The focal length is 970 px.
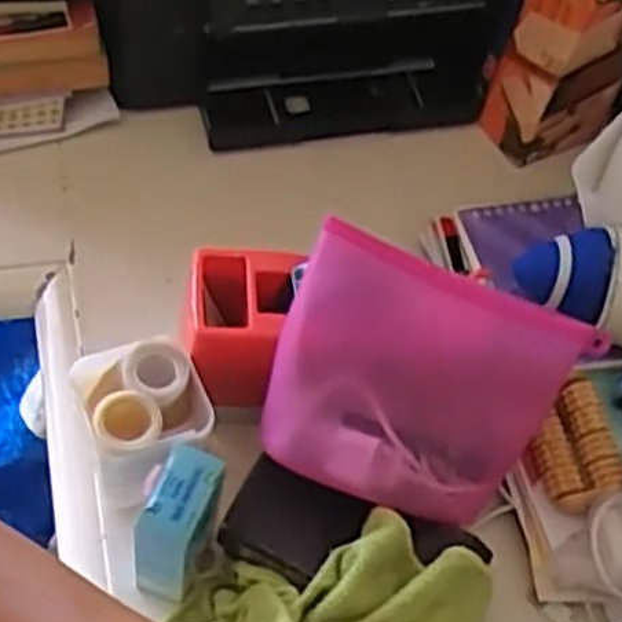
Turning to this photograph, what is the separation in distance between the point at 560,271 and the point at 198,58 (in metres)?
0.34

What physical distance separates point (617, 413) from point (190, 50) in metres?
0.43

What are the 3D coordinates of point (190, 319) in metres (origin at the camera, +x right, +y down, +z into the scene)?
(-0.077, 0.006, 0.611)

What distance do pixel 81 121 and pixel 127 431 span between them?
0.34m

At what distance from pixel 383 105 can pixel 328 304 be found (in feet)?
1.08

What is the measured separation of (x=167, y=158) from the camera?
32.86 inches

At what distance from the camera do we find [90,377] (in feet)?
1.97

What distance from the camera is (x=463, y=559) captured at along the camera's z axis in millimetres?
571

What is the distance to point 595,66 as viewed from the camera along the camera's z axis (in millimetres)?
792

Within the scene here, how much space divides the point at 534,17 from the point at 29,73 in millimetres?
388

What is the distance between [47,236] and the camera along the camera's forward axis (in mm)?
760

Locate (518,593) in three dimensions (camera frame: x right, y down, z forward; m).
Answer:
(0.135, 0.187, 0.639)

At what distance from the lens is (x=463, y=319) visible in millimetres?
608

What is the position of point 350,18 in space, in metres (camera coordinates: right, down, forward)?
(0.027, -0.224, 0.784)

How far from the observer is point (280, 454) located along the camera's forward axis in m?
0.59

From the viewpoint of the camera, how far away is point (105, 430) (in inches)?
22.24

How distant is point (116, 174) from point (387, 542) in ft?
1.41

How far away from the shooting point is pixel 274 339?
0.60 meters
